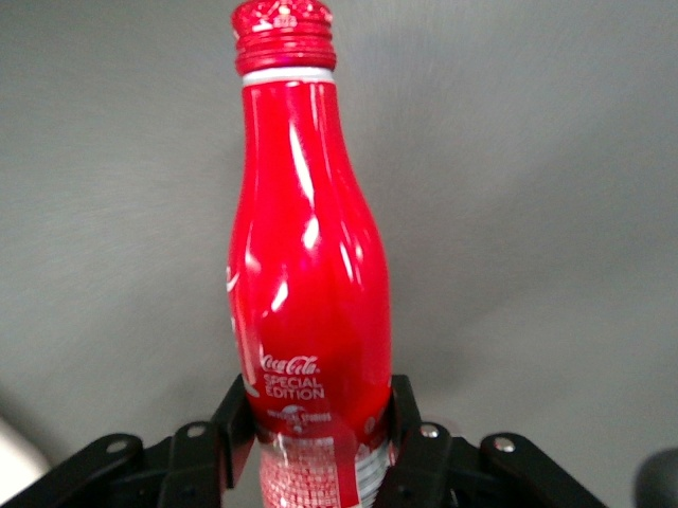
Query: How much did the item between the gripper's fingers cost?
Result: The photo doesn't show its price, so I can't tell.
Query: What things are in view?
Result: A red Coca-Cola bottle, black gripper fingers and a plain grey background.
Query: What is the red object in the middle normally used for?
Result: It is normally used to hold a soft drink for someone to drink.
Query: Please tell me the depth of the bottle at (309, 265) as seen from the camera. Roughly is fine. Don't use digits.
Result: eleven centimetres
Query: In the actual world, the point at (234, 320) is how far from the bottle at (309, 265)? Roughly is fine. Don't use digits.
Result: three centimetres
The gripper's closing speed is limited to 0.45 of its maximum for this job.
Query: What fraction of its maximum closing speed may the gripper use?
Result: The gripper may use up to 0.45 of its maximum closing speed.
